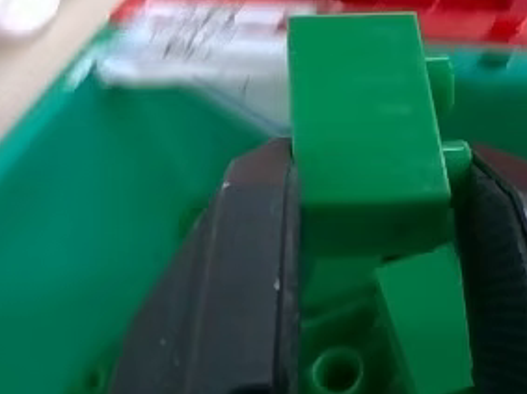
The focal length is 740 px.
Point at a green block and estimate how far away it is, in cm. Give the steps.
Pixel: (365, 127)
Edge pixels: (293, 142), (436, 123)
Apparent span = √((436 − 293)² + (142 − 123)²) = 144 px
Physical span ≈ 1.8 cm
Distance = focal length × physical span / apparent span = 740 × 1.8 / 144 = 9.2 cm
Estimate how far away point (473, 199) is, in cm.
8.6
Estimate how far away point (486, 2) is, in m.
0.254
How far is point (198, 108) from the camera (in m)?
0.209
